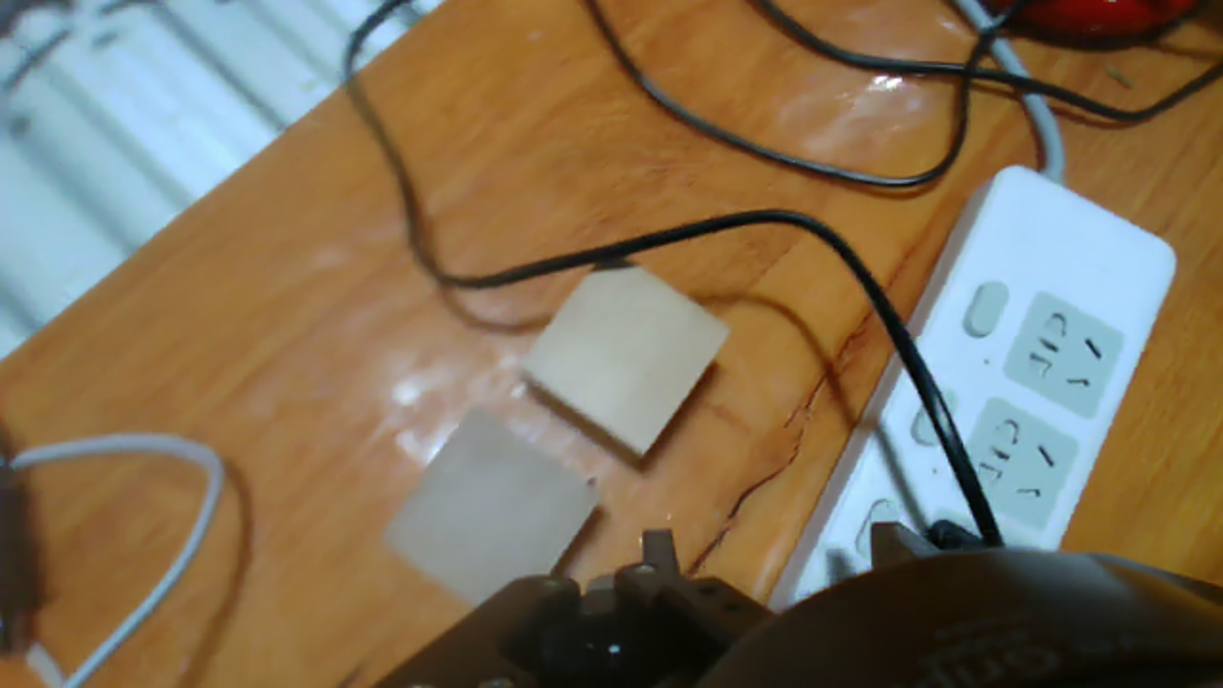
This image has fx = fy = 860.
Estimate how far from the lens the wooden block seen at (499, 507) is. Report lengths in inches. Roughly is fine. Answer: I'd say 10 inches.
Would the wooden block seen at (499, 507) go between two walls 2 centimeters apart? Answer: No
